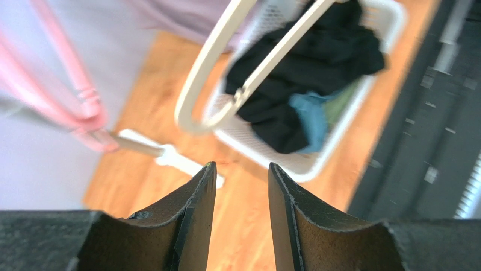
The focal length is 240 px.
**Question:** Compared with the right side of the image, does the left side show more or less of the black garment seen at (x=335, y=55)?
**Answer:** less

**Question:** Suppose the photo fades out column by column, beginning on the right. Is the black garment seen at (x=335, y=55) gone before the middle of the picture?
**Answer:** yes

**Question:** Would pulling the white basket seen at (x=384, y=14) to the right bring it closer to the centre of the photo?
**Answer:** no

